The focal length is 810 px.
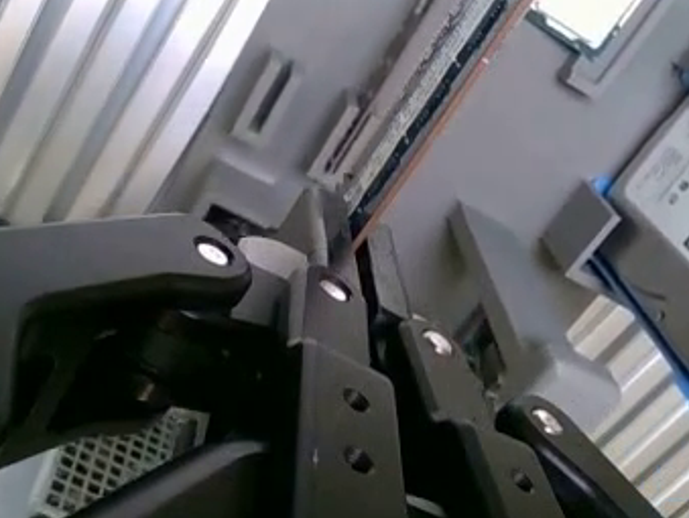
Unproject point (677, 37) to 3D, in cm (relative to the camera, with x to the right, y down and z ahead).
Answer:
(13.8, -9.2, 34.1)

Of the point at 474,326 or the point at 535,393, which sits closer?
the point at 535,393

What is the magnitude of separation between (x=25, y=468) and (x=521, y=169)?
0.24 m

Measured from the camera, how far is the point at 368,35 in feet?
1.08

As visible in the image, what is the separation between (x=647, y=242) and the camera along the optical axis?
329 mm

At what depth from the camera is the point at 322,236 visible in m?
0.14

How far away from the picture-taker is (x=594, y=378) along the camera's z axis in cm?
25.4

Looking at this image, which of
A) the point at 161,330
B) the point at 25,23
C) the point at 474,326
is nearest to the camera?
the point at 161,330

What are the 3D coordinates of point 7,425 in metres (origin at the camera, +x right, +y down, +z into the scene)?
(-0.028, 0.014, 0.066)

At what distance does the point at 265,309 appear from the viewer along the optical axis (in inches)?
4.40

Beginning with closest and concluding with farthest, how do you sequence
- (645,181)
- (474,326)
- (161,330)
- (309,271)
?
(161,330) < (309,271) < (645,181) < (474,326)

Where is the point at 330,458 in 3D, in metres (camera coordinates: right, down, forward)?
(-0.001, 0.020, 0.080)

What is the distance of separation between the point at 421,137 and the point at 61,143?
0.824ft

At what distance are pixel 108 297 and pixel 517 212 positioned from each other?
0.30m

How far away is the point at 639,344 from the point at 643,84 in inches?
5.52

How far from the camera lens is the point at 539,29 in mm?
335

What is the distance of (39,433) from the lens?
9.1 cm

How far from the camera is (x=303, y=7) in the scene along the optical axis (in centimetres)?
32.4

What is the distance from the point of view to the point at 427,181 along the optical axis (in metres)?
0.36

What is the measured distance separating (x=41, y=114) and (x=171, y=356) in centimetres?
27.4

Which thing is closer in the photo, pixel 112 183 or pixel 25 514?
pixel 25 514

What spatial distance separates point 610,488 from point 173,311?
0.204ft

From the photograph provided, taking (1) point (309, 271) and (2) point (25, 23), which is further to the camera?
(2) point (25, 23)
